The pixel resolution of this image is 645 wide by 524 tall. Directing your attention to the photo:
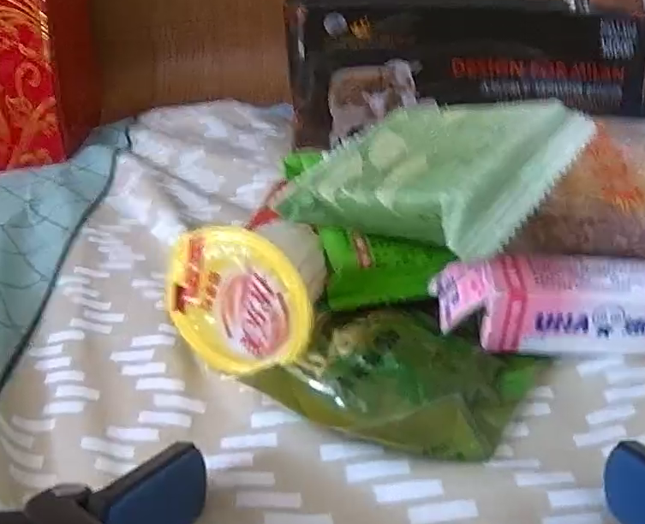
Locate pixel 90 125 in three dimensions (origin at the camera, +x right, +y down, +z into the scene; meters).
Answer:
(-0.164, -0.096, 0.421)

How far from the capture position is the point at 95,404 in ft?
0.58

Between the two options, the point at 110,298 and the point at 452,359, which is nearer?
the point at 452,359

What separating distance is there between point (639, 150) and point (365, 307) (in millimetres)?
112

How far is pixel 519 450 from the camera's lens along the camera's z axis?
154 millimetres

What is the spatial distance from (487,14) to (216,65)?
8.83 inches

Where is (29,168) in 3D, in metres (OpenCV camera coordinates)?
(-0.182, -0.059, 0.363)

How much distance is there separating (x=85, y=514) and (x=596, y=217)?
0.16m

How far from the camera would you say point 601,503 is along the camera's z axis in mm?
135

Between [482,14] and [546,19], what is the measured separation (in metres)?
0.03

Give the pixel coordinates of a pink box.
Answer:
(629, 306)

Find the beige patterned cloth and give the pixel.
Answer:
(72, 396)

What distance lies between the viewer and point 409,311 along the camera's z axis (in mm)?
191

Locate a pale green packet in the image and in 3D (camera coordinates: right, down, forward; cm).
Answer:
[441, 178], at (3.0, -2.2, 16.3)

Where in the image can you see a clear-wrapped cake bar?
(638, 199)

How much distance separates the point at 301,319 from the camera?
6.90 inches

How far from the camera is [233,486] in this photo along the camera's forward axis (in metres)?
0.15

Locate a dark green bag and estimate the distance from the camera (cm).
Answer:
[406,387], 16.1 cm

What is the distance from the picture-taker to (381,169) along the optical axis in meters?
0.18

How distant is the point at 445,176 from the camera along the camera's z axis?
16.3 centimetres

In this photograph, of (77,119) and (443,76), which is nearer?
(443,76)

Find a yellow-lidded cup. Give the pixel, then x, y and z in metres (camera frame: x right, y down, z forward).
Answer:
(239, 299), at (-0.024, 0.010, 0.180)

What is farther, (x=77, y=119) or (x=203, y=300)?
(x=77, y=119)
